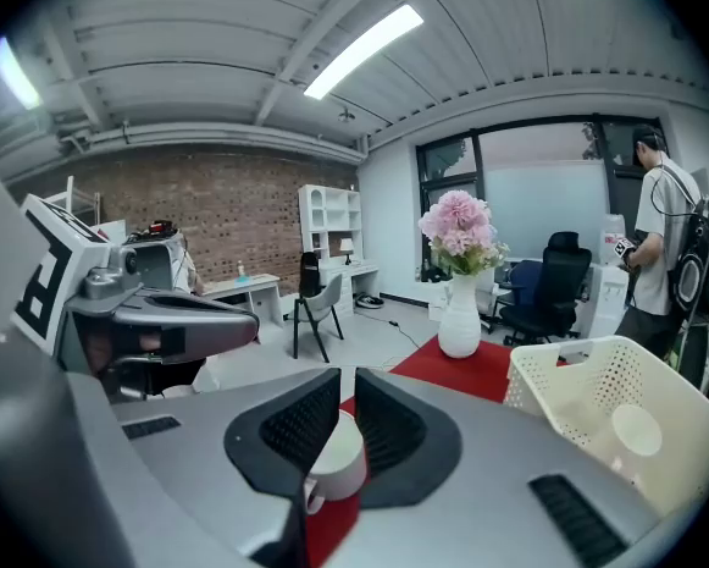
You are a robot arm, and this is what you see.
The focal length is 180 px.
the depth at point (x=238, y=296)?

roughly 204.8 centimeters

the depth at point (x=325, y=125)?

roughly 223.6 centimeters

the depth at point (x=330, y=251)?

roughly 287.0 centimeters

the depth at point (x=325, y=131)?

roughly 240.2 centimeters

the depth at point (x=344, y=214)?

roughly 279.6 centimeters

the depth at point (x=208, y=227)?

roughly 184.5 centimeters

